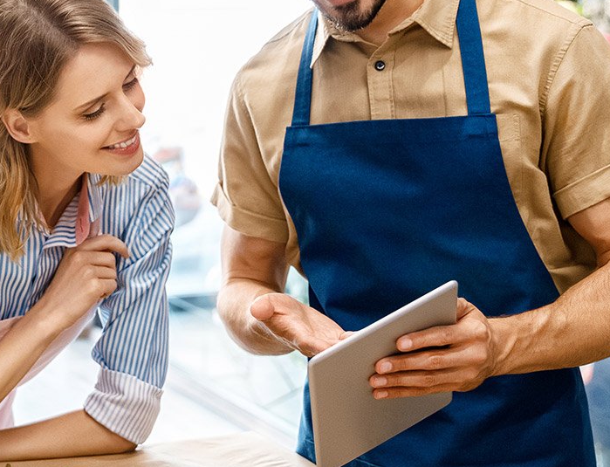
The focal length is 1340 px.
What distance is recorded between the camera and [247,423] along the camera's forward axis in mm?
4548

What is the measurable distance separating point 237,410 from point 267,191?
8.94ft

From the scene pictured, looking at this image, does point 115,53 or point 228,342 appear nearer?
point 115,53

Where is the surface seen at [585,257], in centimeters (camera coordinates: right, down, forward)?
(38, 3, 185)

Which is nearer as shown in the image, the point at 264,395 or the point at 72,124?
the point at 72,124

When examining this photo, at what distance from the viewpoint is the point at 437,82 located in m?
1.80

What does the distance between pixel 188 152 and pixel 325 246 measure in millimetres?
3018

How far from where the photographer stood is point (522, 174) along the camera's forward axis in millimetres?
1764

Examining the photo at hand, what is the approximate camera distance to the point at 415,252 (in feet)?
5.99

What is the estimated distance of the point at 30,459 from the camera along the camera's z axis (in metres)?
1.85

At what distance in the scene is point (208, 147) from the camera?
184 inches

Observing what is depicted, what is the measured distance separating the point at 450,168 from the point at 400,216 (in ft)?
0.32

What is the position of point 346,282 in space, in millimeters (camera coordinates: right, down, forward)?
(58, 68, 1882)

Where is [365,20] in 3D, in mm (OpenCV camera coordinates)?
(79, -278, 1742)

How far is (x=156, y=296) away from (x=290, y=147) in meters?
0.32

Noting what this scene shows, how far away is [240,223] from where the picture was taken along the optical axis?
2.01 metres

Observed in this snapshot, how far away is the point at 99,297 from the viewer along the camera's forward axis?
1.93 meters

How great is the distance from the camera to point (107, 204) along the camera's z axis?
2001 mm

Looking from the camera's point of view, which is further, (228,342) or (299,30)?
(228,342)

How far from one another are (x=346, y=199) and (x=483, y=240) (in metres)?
0.19

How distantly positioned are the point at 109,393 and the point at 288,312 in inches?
14.8
